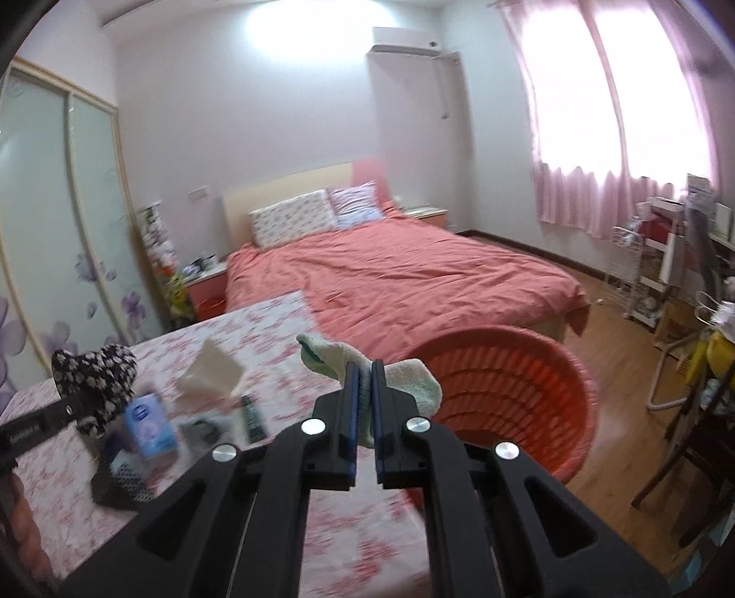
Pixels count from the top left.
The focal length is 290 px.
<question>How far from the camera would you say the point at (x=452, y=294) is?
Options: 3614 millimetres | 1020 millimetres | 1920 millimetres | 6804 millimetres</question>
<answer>1020 millimetres</answer>
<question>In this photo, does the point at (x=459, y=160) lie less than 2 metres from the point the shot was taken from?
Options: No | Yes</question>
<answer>No</answer>
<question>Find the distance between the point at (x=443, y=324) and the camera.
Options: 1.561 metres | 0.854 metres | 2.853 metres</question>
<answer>0.854 metres</answer>
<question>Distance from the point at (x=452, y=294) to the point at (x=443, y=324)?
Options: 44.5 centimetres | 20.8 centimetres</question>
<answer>20.8 centimetres</answer>
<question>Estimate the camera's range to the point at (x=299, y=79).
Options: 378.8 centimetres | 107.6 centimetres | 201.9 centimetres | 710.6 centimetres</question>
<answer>201.9 centimetres</answer>
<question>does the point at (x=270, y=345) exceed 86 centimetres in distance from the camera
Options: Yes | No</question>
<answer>No</answer>
